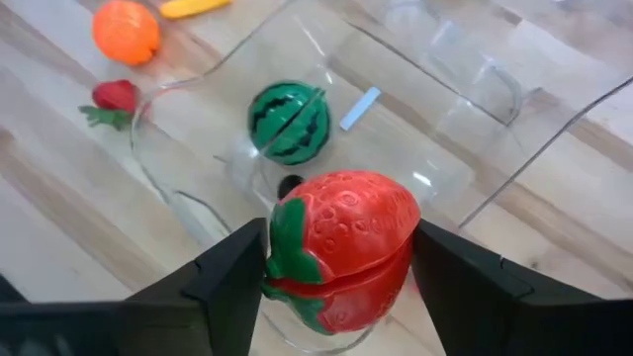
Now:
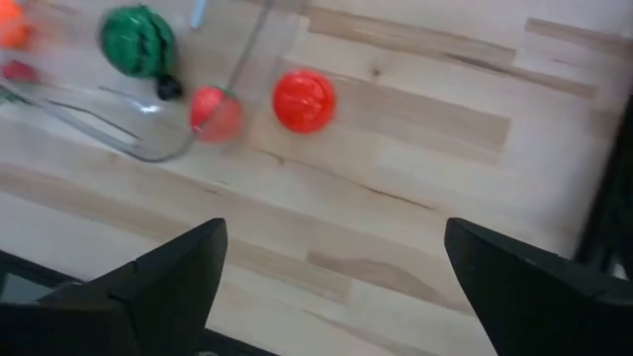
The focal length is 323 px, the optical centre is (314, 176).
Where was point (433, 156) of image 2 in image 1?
out of view
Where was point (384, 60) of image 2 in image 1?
[544, 254]
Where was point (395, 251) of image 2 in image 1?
out of view
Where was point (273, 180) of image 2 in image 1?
[369, 337]
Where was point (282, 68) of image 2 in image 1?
[426, 215]
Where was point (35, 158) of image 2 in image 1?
[97, 190]
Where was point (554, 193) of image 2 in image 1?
out of view
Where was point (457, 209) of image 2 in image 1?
out of view
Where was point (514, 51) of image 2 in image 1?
out of view
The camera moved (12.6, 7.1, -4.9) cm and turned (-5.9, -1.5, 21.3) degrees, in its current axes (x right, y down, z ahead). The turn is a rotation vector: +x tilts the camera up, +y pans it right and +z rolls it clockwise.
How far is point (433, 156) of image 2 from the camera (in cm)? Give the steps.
Same point in image 1: out of view, so can't triangulate
Estimated depth: about 28.8 cm
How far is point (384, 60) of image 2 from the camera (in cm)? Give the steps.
Same point in image 1: (544, 254)
Lens distortion: small
Corrected for the turn = (544, 254) rotated by (5.9, 1.5, -21.3) degrees = (562, 131)
Disparity in x = 562 - 384 = 178 px
Pixels from centre = 562 - 314 = 248 px
Depth = (focal length * move right - pixels from centre * move ahead) / disparity = (323 * 12.6 - 248 * (-4.9)) / 178 = (4069.8 - (-1215.2)) / 178 = 5285 / 178 = 29.7 cm
